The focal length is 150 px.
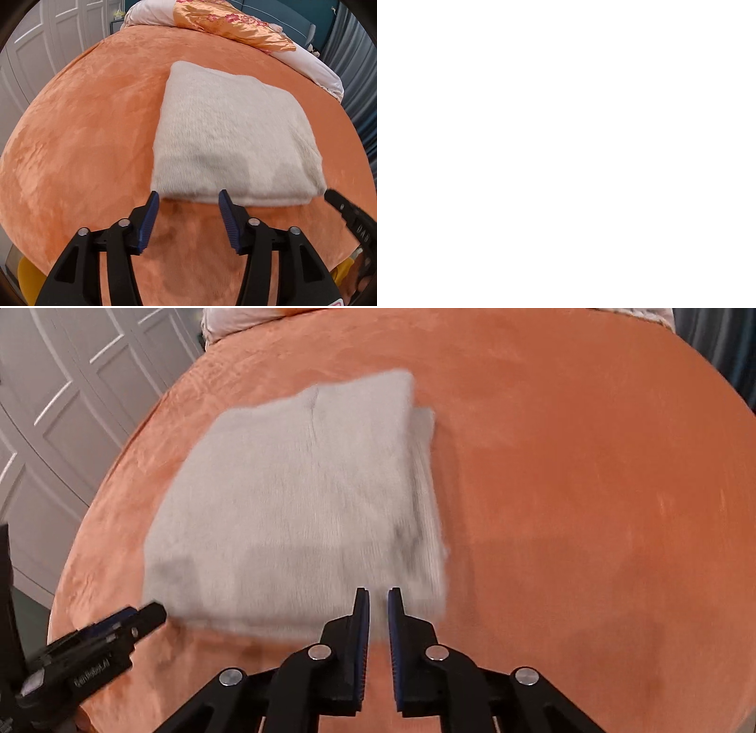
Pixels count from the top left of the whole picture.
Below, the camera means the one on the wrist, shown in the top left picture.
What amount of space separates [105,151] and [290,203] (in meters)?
0.271

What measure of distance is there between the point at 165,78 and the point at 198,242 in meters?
0.306

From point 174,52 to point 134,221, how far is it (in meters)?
0.472

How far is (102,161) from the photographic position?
6.78 inches

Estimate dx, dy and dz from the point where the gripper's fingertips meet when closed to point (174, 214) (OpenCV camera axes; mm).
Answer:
(-16, 30, 26)

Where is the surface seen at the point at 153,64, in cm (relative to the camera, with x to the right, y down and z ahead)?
(-9.3, -24.3, 31.2)

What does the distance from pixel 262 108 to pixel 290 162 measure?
3.34 inches

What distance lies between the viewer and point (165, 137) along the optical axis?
0.475 ft

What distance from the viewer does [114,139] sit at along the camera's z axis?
0.191 m

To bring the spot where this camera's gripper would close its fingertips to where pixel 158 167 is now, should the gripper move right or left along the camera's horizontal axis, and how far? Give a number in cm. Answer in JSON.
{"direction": "left", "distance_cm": 2.9}

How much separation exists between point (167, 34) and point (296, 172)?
2.379ft

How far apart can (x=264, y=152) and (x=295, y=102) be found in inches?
6.53

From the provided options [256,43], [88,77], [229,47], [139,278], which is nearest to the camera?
[139,278]

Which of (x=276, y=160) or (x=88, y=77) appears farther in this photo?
(x=88, y=77)

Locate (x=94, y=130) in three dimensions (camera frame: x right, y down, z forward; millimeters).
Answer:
(-149, -43, 193)

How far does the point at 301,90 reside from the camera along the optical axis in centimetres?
41.9

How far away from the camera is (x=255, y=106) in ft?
0.578

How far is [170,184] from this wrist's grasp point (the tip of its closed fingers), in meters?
0.019

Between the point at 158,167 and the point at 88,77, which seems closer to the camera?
the point at 158,167

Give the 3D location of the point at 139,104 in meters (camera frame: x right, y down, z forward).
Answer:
(-0.087, -0.093, 0.231)

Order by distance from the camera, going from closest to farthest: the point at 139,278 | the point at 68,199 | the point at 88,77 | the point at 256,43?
the point at 139,278 → the point at 68,199 → the point at 88,77 → the point at 256,43

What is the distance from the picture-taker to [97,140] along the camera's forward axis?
0.611 ft

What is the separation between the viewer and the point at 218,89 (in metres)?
0.173

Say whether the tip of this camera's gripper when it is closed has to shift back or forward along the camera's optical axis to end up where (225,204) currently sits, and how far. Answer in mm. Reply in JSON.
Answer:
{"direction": "back", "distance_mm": 32}

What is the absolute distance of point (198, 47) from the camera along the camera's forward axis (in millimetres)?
427

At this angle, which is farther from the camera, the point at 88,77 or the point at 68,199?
the point at 88,77

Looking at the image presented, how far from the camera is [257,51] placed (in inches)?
22.67
